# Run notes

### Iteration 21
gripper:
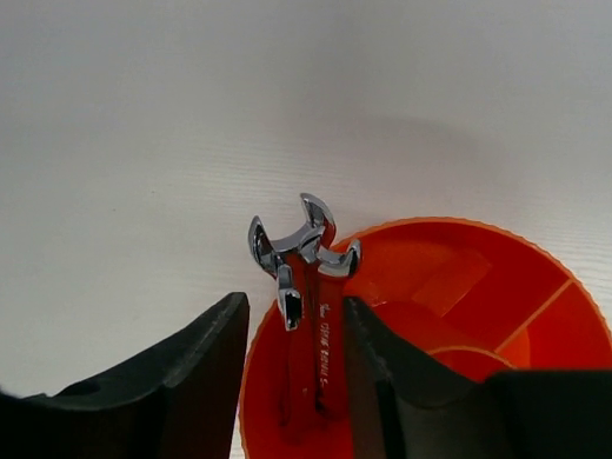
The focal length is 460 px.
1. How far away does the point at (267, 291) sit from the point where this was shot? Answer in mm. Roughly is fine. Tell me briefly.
Roughly 264 millimeters.
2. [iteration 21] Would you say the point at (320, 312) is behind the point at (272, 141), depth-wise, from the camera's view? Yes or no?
no

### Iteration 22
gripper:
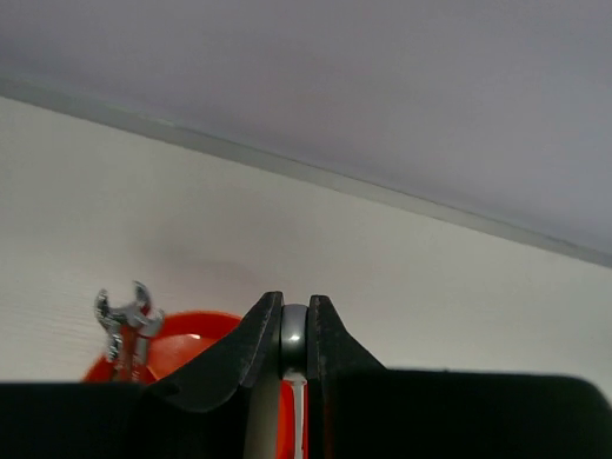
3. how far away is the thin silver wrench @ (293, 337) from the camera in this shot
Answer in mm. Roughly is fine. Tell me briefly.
Estimated at 119 millimeters.
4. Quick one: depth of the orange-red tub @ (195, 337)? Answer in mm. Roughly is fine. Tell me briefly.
Somewhere near 298 millimeters.
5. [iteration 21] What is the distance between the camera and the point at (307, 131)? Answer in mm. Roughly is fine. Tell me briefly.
265 millimeters.
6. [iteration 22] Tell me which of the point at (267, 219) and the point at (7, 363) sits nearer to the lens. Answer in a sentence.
Pretty sure it's the point at (7, 363).
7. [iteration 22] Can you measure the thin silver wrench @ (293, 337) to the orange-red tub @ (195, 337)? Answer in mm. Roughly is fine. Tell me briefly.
Best guess: 196 millimeters.
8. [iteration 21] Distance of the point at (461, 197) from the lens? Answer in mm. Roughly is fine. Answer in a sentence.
I'd estimate 267 millimeters.
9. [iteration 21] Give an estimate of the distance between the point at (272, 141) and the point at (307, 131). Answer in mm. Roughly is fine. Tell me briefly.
roughly 21 millimeters
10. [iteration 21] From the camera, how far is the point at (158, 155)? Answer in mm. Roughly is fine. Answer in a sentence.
The point at (158, 155) sits about 264 millimeters away.
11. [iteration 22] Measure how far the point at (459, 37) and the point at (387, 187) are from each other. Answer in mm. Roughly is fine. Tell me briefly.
About 203 millimeters apart.
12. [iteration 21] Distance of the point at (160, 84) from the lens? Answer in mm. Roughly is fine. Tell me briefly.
Looks like 265 millimeters.
